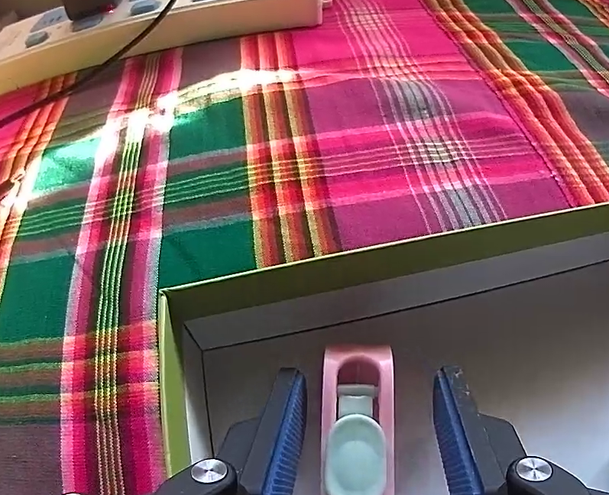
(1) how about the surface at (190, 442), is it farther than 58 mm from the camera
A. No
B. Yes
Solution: B
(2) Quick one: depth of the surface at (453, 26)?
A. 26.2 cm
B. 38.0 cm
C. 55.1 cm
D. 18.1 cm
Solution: A
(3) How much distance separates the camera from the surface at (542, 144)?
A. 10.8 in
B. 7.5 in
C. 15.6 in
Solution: B
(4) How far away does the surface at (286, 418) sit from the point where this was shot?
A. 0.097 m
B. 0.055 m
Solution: A
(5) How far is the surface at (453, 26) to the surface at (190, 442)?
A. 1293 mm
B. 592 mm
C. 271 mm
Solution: C
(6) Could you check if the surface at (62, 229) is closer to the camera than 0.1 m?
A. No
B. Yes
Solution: A
